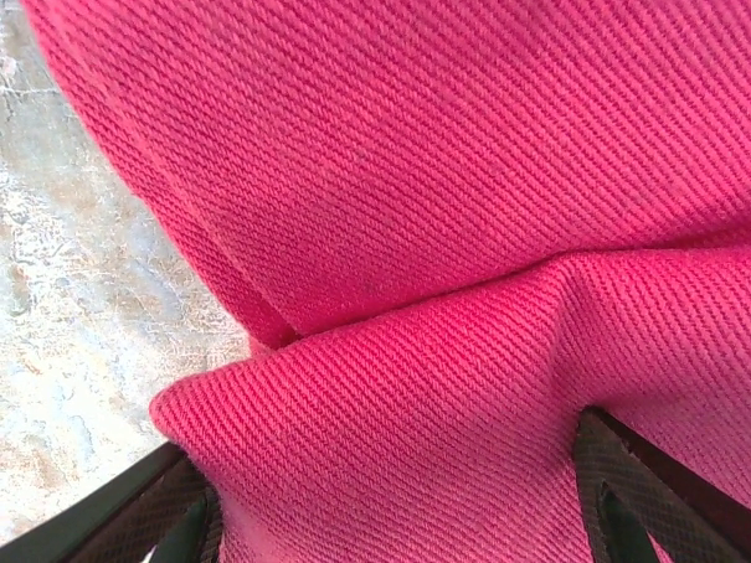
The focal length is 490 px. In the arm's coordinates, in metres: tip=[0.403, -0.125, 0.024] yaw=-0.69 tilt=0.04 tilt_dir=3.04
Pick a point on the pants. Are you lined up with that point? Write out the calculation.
Pants: at (410, 216)
Going straight down, the gripper lands at: (403, 437)
Offset right in the picture ≈ 0.001 m
Offset up in the picture ≈ 0.044 m
Picture right, in the arm's axes = (cos(yaw), sin(yaw)) = (cos(-0.69), sin(-0.69)) = (0.771, -0.637)
Picture up, in the arm's axes = (-sin(yaw), cos(yaw)) = (0.637, 0.771)
Move = offset right × picture right + offset up × picture up = 0.001 × (0.771, -0.637) + 0.044 × (0.637, 0.771) = (0.029, 0.033) m
Goal = tip + move = (0.403, -0.125) + (0.029, 0.033) = (0.432, -0.092) m
Length of the move = √(0.029² + 0.033²) = 0.044 m
Lined up (within 0.02 m)? 0.044 ≥ 0.02, so no
